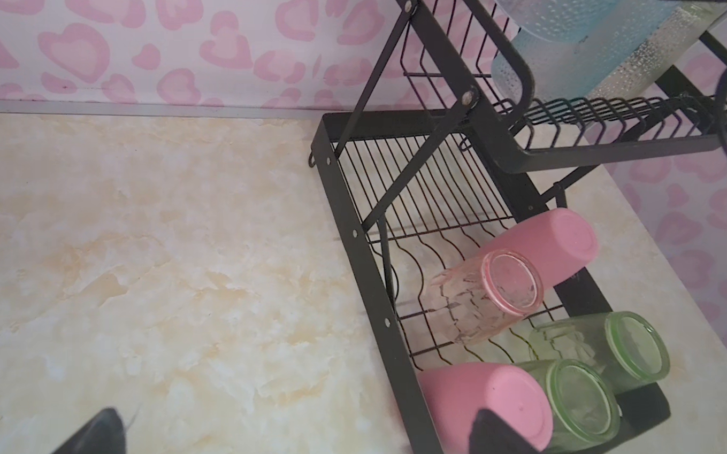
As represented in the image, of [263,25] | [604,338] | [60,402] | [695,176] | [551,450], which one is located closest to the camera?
[60,402]

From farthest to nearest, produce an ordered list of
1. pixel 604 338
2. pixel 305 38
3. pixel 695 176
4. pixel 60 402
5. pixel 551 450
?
pixel 695 176, pixel 305 38, pixel 604 338, pixel 551 450, pixel 60 402

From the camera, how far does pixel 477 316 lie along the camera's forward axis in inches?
15.34

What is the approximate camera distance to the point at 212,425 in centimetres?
31.1

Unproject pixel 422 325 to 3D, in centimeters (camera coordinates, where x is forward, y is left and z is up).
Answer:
(43.3, -6.3, -10.5)

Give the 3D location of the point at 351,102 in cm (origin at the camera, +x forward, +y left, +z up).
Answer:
(59.6, 2.5, 19.1)

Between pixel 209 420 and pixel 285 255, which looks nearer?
pixel 209 420

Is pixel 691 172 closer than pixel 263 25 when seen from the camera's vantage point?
No

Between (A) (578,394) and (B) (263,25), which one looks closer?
(A) (578,394)

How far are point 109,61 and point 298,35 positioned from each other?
0.787ft

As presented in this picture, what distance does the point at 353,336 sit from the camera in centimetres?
41.0

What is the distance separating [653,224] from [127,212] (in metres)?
0.887

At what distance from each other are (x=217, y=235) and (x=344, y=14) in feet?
1.009

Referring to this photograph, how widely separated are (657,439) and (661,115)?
36.2 cm

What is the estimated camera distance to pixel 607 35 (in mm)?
305

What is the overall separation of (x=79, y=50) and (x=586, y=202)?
79.2cm

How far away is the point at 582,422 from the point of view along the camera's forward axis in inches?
13.51

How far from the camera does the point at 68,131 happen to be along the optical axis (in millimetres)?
373

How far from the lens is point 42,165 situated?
0.343 m

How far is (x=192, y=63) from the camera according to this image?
1.426ft

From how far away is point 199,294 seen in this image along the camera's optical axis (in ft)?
1.171

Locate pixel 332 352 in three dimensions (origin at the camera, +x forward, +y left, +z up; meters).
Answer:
(0.391, 0.037, -0.128)

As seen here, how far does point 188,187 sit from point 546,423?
1.340 feet
